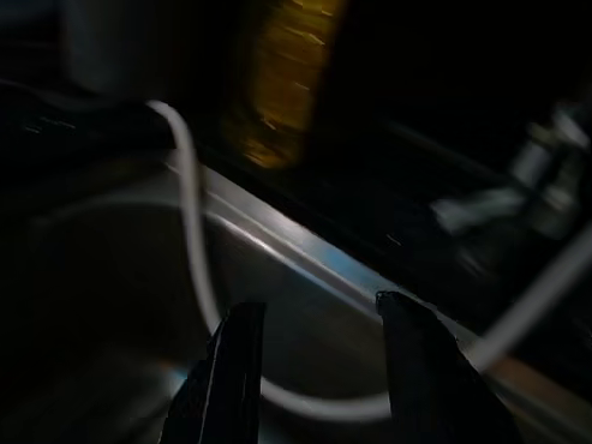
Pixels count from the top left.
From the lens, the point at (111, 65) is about three hundred ninety-five millimetres away.
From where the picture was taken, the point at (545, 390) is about three hundred two millimetres away.
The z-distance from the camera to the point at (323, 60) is three hundred fifty-seven millimetres.
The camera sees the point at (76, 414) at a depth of four hundred six millimetres.
